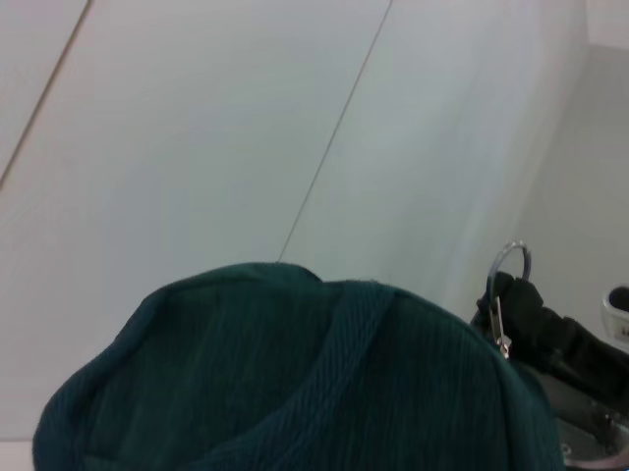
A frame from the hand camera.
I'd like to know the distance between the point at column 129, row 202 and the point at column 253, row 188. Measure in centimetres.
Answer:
16.1 centimetres
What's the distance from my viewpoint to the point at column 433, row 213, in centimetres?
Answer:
108.1 centimetres
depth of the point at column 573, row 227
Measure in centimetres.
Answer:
154.7 centimetres
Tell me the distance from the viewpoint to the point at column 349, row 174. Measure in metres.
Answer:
0.800 metres
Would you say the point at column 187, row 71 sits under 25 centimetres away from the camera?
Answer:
No
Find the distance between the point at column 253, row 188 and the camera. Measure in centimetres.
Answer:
64.8 centimetres
